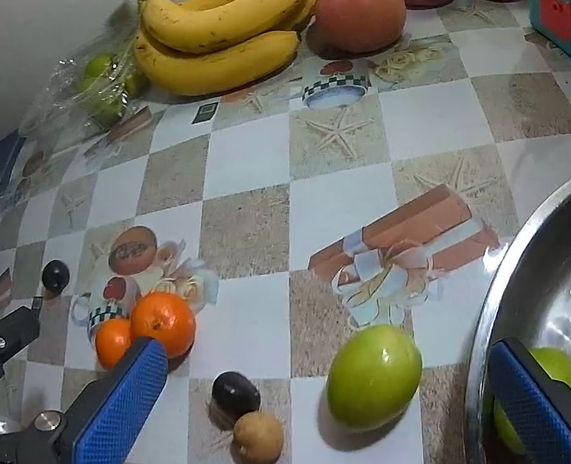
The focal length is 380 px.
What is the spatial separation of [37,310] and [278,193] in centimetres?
26.0

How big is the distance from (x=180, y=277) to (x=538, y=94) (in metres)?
0.274

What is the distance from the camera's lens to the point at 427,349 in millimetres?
173

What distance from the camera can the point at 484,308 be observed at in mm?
142

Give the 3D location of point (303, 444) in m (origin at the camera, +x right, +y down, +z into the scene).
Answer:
(0.007, 0.109, 0.174)

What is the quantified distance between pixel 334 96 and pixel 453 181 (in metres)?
0.112

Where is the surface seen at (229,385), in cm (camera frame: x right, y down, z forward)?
(-3.0, 7.7, 18.1)

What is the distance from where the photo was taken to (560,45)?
0.209 m

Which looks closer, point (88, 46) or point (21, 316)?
point (21, 316)

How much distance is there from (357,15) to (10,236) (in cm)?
43.6

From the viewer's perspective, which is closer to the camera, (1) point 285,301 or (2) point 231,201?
(1) point 285,301

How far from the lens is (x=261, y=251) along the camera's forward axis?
0.234 meters

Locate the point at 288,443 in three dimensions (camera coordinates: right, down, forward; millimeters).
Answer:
(-1, 110, 178)

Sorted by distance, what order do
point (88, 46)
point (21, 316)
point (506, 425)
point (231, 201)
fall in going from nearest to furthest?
point (506, 425) < point (21, 316) < point (231, 201) < point (88, 46)

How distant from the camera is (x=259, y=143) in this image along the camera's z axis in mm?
271

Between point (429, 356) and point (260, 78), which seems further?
point (260, 78)

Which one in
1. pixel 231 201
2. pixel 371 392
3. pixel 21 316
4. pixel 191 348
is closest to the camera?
pixel 371 392

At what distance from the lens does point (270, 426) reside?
0.168 meters

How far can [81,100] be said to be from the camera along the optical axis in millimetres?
341

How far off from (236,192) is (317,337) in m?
0.117

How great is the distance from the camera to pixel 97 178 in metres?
0.338

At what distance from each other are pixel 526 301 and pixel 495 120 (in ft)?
0.401

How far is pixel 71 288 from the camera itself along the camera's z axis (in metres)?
0.293
